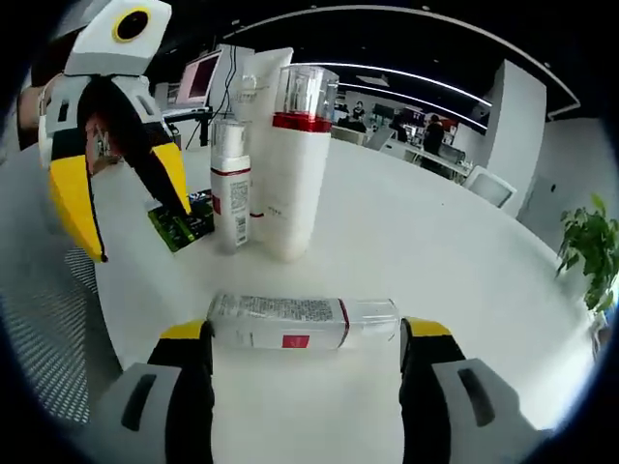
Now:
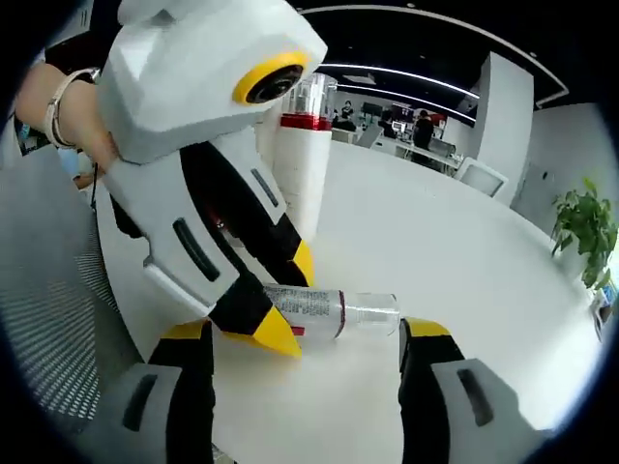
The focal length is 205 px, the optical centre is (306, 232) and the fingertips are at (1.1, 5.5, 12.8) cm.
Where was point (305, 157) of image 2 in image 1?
[299, 161]
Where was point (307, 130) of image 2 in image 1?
[301, 132]
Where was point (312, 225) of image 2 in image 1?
[306, 238]
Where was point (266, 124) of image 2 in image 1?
[256, 123]
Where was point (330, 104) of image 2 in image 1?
[330, 103]
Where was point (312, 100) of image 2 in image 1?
[309, 97]
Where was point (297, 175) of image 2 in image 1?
[290, 181]
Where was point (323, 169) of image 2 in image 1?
[320, 174]
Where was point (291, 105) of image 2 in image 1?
[286, 103]
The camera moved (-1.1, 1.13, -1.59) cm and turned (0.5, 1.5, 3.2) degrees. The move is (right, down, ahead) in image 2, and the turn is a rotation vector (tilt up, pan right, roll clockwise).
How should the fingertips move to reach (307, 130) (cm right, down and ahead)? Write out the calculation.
In image 1: (301, 132)
Lens distortion: small
With the camera's turn undone = (301, 132) rotated by (-0.5, -1.5, -3.2) degrees = (290, 135)
Shift in x = 290 − 307 = -17 px
Pixels from centre = 290 − 306 = -16 px
Depth = (focal length × move right − pixels from centre × move ahead) / shift = (205 × (-1.1) − (-16) × (-1.59)) / (-17) = (-225.5 − 25.44) / (-17) = -250.94 / (-17) = 14.8 cm
Right of the camera ≈ 0.0 cm
Down from the camera ≈ -8.1 cm
From the fingertips = (right, down, depth) − fingertips = (0.0, -8.1, 14.8) − (1.1, 5.5, 12.8) = (-1.1, -13.6, 2.0) cm
If I closed now, would that point be between the fingertips? no
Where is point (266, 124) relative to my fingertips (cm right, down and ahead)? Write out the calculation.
In image 1: (256, 123)
Lens distortion: too large to triangulate
Depth ≈ 16.0 cm
Right of the camera ≈ -3.5 cm
Down from the camera ≈ -9.6 cm
From the fingertips = (right, down, depth) − fingertips = (-3.5, -9.6, 16.0) − (1.1, 5.5, 12.8) = (-4.6, -15.1, 3.2) cm
If I closed now, would that point be between the fingertips? no
